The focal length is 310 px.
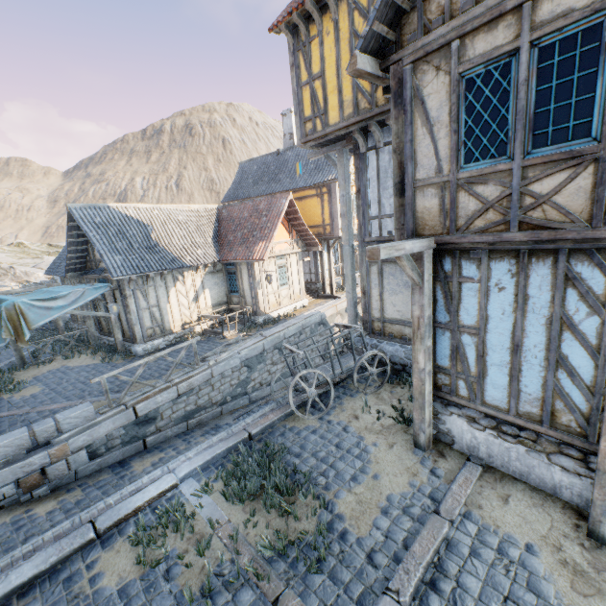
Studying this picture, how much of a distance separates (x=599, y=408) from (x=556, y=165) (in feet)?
10.9

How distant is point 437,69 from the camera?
471 centimetres

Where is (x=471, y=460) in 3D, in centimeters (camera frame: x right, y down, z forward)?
(309, 290, 565)

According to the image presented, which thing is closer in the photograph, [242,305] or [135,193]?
[242,305]

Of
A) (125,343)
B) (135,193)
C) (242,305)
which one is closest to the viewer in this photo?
(125,343)

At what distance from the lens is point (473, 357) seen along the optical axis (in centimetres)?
543

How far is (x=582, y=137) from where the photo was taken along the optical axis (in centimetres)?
368

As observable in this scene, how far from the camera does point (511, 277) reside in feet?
15.5

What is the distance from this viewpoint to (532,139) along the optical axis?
403cm

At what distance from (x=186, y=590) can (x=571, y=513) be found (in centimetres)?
551

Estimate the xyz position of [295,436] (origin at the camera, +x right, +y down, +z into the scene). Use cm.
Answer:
(-17, 299, 687)

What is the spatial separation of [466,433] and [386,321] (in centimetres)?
391

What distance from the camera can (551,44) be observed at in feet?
12.2

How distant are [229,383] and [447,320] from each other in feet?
28.5

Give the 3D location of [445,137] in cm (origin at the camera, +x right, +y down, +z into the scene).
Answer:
(222, -258, 484)

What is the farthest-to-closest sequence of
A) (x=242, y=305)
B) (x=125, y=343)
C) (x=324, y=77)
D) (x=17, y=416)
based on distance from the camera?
(x=242, y=305), (x=125, y=343), (x=17, y=416), (x=324, y=77)

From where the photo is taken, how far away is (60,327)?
16.8m

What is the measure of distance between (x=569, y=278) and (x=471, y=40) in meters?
3.55

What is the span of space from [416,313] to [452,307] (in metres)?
0.65

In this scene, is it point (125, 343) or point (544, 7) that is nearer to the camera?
point (544, 7)

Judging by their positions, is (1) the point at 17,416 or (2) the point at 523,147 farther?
(1) the point at 17,416

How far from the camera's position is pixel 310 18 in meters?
8.06

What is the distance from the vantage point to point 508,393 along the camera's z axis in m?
5.11
